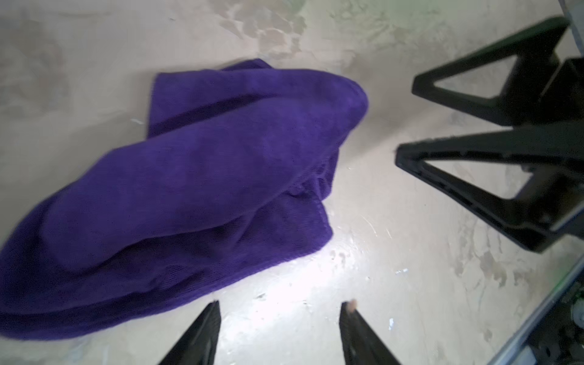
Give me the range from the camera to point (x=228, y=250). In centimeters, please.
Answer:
In this image, the depth of point (x=228, y=250) is roughly 14.3 centimeters.
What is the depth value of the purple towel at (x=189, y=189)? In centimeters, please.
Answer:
The distance from the camera to the purple towel at (x=189, y=189) is 10.7 centimeters.
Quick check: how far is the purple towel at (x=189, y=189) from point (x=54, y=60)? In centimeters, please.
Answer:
The distance of the purple towel at (x=189, y=189) from point (x=54, y=60) is about 16.6 centimeters.
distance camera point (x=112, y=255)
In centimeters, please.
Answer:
From where the picture was taken, point (x=112, y=255) is about 12.0 centimeters away.
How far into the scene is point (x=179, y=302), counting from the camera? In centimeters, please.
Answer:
As far as I can tell, point (x=179, y=302) is 15.0 centimeters from the camera.
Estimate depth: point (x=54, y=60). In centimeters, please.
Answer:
In this image, the depth of point (x=54, y=60) is roughly 16.0 centimeters.
